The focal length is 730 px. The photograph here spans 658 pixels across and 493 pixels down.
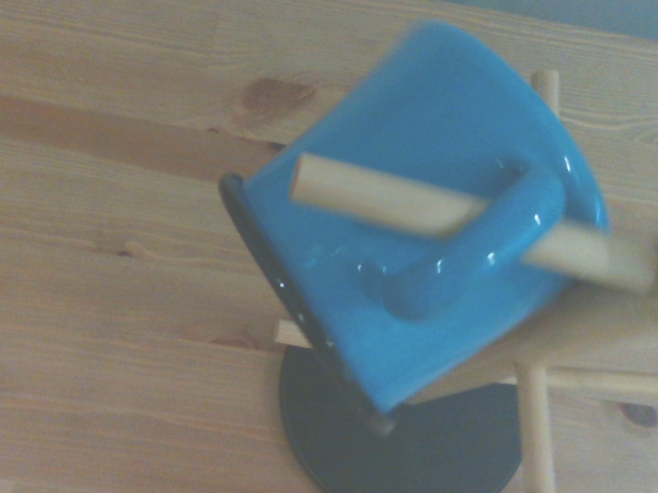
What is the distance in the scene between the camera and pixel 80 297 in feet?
1.47

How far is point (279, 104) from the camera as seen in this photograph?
501mm

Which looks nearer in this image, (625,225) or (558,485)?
(558,485)

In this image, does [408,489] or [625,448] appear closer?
[408,489]

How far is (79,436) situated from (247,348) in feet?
0.35

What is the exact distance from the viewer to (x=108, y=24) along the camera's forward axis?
1.641ft

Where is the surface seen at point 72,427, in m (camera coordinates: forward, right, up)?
(0.427, -0.149, -0.105)

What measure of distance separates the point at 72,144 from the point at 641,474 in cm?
41.5

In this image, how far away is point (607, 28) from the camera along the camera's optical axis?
0.99 m

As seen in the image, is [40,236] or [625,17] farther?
[625,17]

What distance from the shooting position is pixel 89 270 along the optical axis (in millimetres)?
453

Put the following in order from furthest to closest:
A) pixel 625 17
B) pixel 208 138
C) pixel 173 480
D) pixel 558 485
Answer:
pixel 625 17 > pixel 208 138 > pixel 558 485 > pixel 173 480

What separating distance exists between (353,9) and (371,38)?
2.6 centimetres

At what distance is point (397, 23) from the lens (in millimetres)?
531

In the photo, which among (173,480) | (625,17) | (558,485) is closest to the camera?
(173,480)

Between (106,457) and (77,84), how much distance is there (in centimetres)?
23.9

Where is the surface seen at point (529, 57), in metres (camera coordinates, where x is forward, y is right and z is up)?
(0.537, 0.145, 0.136)

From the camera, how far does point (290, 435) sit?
1.413 feet

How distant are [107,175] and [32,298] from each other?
3.53 inches

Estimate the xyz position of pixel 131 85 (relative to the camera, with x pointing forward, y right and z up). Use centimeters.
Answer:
(49.1, -13.1, 10.7)

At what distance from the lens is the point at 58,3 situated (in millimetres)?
500

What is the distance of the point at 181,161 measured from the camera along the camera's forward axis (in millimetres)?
481

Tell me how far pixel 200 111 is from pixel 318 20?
0.11 meters
